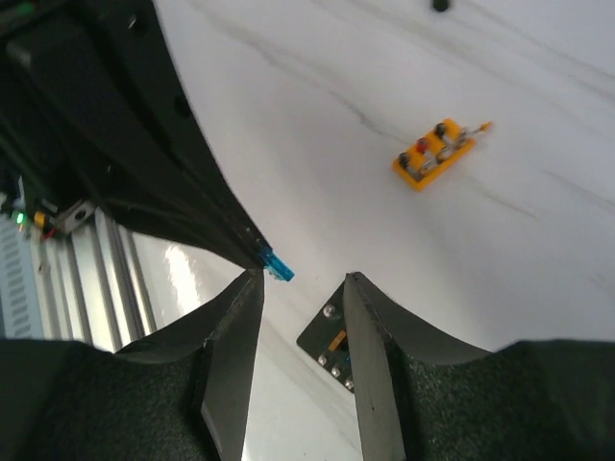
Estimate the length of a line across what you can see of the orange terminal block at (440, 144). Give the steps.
Real span ≈ 3.9 cm
Endpoints: (430, 131), (455, 161)
Apparent span = √((455 − 430)² + (161 − 131)²) = 39 px
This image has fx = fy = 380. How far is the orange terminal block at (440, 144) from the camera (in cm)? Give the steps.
Distance from the camera = focal length × real span ÷ apparent span = 380 × 3.9 ÷ 39 = 38.0 cm
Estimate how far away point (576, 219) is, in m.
0.34
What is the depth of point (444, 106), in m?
0.40
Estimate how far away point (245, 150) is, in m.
0.41
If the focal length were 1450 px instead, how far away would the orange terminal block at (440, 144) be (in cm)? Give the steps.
Distance from the camera = focal length × real span ÷ apparent span = 1450 × 3.9 ÷ 39 = 145.0 cm
